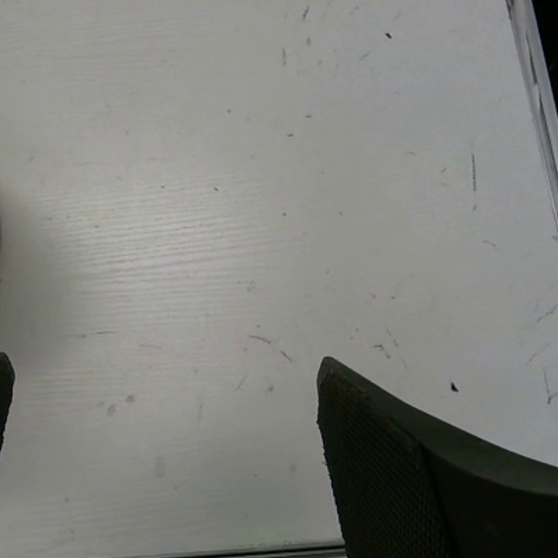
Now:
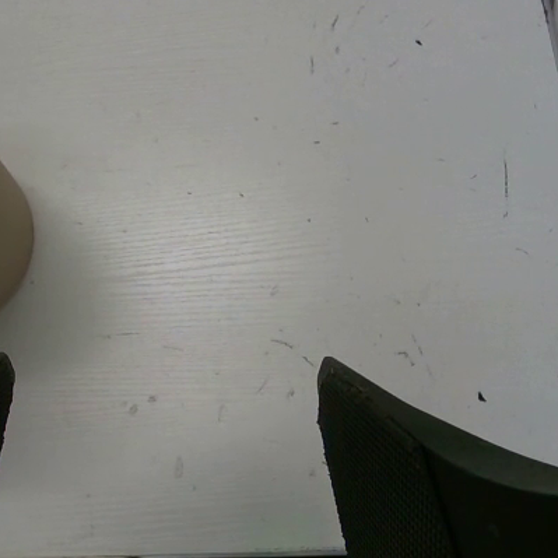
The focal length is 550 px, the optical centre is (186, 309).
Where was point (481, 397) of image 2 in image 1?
[454, 387]
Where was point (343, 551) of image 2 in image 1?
[324, 544]
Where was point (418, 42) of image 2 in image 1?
[388, 35]
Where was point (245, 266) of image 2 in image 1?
[221, 261]
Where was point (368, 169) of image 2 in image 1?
[341, 163]
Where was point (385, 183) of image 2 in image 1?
[358, 177]
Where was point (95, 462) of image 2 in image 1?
[73, 465]
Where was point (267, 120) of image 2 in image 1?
[240, 113]
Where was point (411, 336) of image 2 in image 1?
[386, 329]
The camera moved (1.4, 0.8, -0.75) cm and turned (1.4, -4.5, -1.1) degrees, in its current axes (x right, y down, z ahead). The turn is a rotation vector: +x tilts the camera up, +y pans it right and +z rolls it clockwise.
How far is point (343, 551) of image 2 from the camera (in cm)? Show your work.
Same point in image 1: (324, 544)
Lens distortion: small
With the camera's turn undone = (324, 544) rotated by (-1.4, 4.5, 1.1) degrees = (368, 569)
Shift in x = 368 - 343 = 25 px
Pixels from centre = 368 - 186 = 182 px
Depth = (focal length · move right - pixels from centre · move ahead) / shift = (550 · 1.4 - 182 · (-0.75)) / 25 = (770 - (-136.5)) / 25 = 906.5 / 25 = 36.3 cm
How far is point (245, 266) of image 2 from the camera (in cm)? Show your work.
Same point in image 1: (221, 261)
Lens distortion: small
With the camera's turn undone = (221, 261) rotated by (-1.4, 4.5, 1.1) degrees = (265, 275)
Shift in x = 265 - 245 = 20 px
Pixels from centre = 265 - 186 = 79 px
Depth = (focal length · move right - pixels from centre · move ahead) / shift = (550 · 1.4 - 79 · (-0.75)) / 20 = (770 - (-59.25)) / 20 = 829.25 / 20 = 41.5 cm
